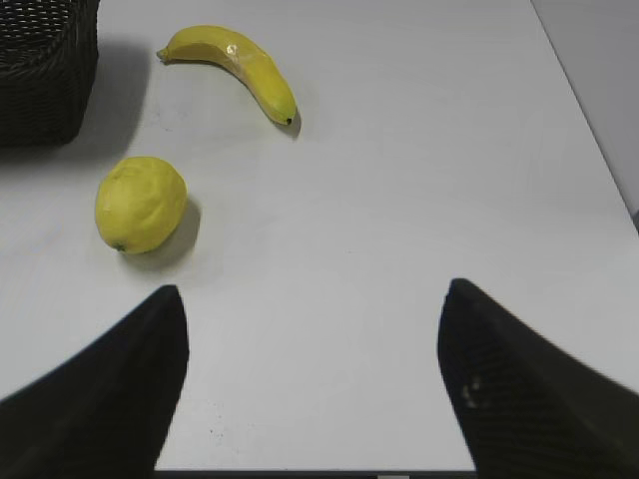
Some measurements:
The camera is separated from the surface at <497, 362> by 0.093 metres.
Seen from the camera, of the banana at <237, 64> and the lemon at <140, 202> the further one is the banana.
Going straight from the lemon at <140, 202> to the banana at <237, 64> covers 0.208 metres.
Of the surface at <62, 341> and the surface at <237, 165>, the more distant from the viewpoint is the surface at <237, 165>.
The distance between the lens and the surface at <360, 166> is 0.450 metres.
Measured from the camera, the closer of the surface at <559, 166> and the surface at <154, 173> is the surface at <154, 173>.
